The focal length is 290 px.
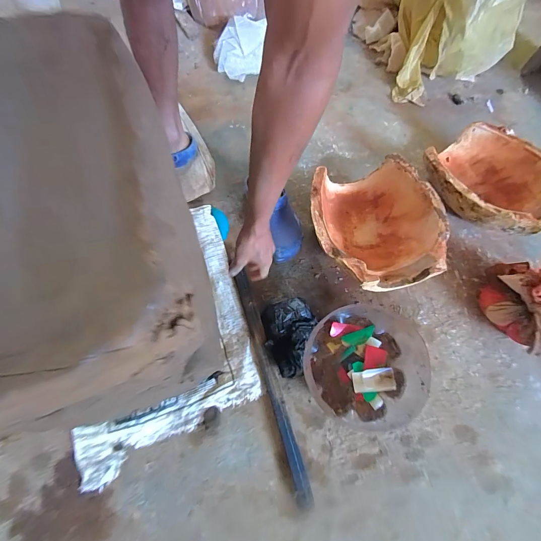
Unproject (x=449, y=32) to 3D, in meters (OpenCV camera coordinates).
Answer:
(0.543, -0.722, 0.873)

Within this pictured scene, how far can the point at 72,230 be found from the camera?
23.6 centimetres

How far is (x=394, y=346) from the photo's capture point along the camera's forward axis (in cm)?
66.9

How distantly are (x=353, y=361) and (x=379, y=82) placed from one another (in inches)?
37.61

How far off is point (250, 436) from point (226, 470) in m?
0.079

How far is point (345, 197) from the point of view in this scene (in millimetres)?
807

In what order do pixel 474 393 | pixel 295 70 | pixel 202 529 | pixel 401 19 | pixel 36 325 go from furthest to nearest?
pixel 401 19 > pixel 474 393 > pixel 202 529 > pixel 295 70 > pixel 36 325

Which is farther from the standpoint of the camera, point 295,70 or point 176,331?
point 295,70

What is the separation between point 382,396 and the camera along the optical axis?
25.12 inches

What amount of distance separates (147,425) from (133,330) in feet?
1.748

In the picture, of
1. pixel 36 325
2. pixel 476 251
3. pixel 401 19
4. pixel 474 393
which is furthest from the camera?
pixel 401 19

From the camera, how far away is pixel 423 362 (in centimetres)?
59.3

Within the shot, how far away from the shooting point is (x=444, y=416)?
635 millimetres

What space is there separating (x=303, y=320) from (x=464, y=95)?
976mm

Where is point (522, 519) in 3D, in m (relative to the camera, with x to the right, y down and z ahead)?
(0.506, 0.500, 0.579)

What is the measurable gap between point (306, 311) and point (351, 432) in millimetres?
279

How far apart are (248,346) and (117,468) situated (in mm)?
361

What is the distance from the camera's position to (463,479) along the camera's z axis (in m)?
0.597

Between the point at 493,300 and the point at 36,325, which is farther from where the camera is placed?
the point at 493,300

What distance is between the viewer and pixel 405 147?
35.30 inches

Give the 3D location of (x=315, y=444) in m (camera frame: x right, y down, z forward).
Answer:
(0.098, 0.376, 0.623)

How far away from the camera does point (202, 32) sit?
1.074 meters

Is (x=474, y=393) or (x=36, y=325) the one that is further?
(x=474, y=393)
